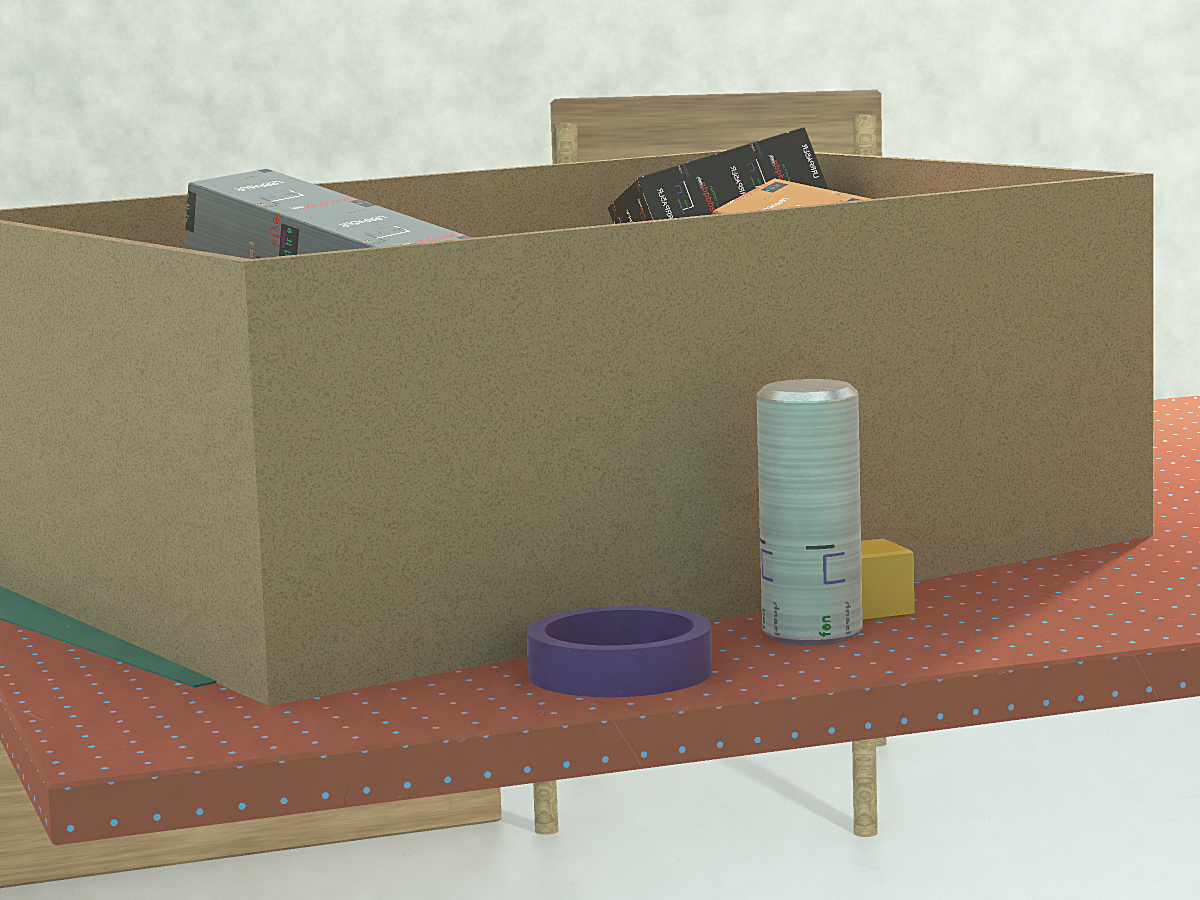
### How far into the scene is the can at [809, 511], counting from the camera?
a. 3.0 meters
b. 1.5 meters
b

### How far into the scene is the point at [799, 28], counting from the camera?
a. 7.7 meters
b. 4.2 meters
b

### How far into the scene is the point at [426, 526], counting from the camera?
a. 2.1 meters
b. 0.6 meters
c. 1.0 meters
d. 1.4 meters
d

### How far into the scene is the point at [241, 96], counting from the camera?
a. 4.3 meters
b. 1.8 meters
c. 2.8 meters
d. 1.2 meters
a

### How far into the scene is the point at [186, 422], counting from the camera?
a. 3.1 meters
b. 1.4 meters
b

